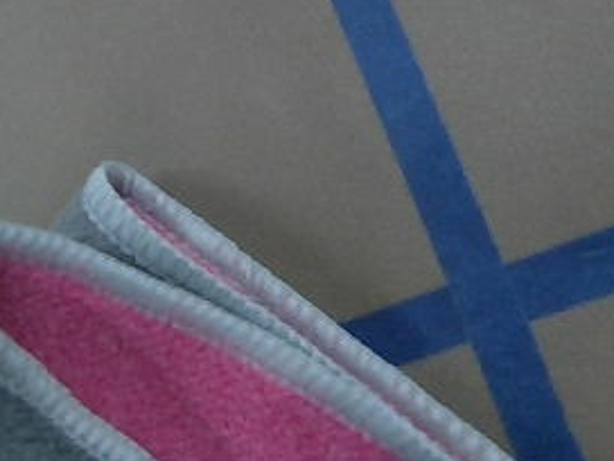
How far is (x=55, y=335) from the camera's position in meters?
0.173

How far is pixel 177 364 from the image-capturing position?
174mm

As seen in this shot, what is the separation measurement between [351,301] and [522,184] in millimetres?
36

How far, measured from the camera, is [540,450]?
178 millimetres

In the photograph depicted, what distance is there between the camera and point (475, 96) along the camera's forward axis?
18.2 cm

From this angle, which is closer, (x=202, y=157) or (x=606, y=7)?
(x=606, y=7)

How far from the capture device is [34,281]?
0.563ft

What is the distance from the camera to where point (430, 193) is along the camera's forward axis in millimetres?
184

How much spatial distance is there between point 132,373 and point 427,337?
5.1cm

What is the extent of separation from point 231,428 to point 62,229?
0.045 m

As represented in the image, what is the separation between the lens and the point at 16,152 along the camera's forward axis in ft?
0.687

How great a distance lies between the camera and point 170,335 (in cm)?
17.4

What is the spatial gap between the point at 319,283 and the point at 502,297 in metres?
0.032

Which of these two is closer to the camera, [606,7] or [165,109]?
[606,7]

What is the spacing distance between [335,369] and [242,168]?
0.142 feet

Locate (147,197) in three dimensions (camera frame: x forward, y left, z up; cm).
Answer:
(19.1, 2.9, 0.6)

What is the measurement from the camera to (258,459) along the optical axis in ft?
0.574

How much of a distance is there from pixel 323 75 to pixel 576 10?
0.148 ft

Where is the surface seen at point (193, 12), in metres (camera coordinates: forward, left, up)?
(0.199, 0.022, 0.042)

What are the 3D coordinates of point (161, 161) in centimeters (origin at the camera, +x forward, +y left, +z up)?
(20.0, 2.8, 1.3)
